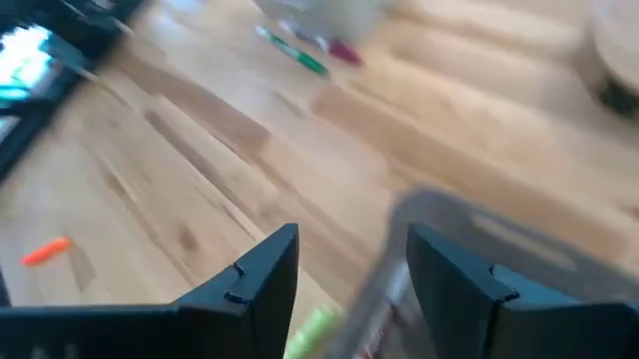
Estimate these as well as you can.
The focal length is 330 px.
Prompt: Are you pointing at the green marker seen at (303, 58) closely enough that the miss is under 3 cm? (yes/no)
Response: No

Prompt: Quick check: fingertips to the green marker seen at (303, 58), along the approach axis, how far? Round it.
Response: 12 in

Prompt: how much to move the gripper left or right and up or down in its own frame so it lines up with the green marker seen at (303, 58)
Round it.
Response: Left by 2 in, then up by 2 in

